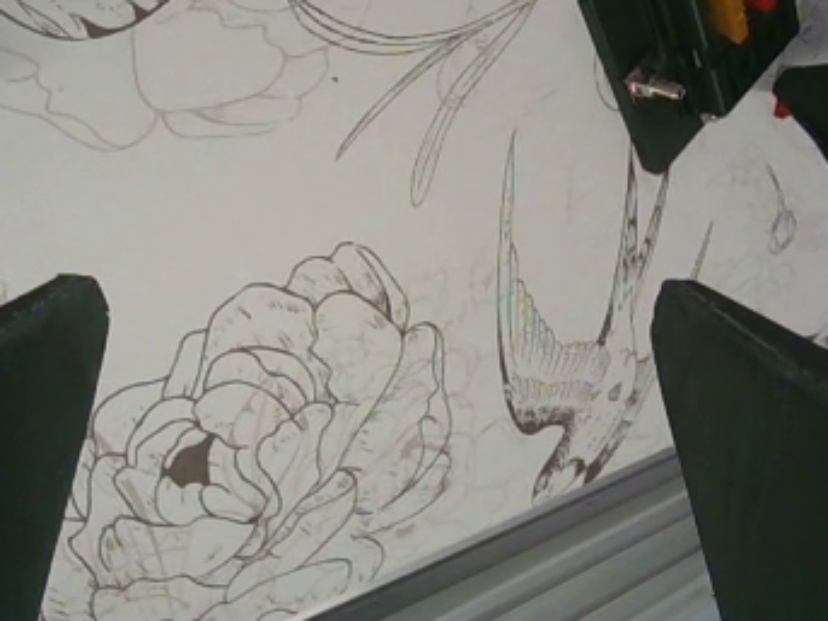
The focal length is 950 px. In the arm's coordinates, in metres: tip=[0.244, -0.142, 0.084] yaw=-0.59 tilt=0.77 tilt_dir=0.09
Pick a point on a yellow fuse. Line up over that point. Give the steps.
Yellow fuse: at (727, 8)
Going straight down, the gripper lands at: (137, 143)
Offset right in the picture ≈ 0.174 m
Offset up in the picture ≈ 0.010 m
Picture right, in the arm's axes = (cos(yaw), sin(yaw)) = (cos(-0.59), sin(-0.59)) = (0.831, -0.556)
Picture up, in the arm's axes = (-sin(yaw), cos(yaw)) = (0.556, 0.831)
Move = offset right * picture right + offset up * picture up = 0.174 * (0.831, -0.556) + 0.010 * (0.556, 0.831) = (0.150, -0.088) m
Goal = tip + move = (0.244, -0.142) + (0.150, -0.088) = (0.394, -0.230) m
Distance to move = sqrt(0.150^2 + (-0.088)^2) = 0.174 m
Lined up before the move (within 0.02 m)? 0.174 >= 0.02, so no
